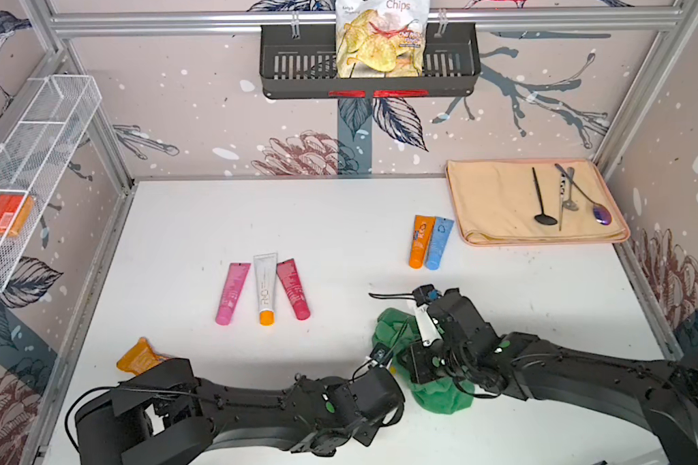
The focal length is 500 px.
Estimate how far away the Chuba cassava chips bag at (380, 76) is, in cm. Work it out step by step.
Physical span: about 15.5 cm
Opposite edges: (337, 77), (422, 76)
Apparent span = sqrt((422 - 337)^2 + (77 - 76)^2) = 85 px
Distance from the camera = focal length * physical span / apparent span = 500 * 15.5 / 85 = 91.2 cm
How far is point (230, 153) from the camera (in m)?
1.231
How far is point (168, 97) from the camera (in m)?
1.104
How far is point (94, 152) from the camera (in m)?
1.161
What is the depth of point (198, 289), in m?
1.020
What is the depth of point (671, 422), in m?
0.440
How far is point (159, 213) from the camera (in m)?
1.185
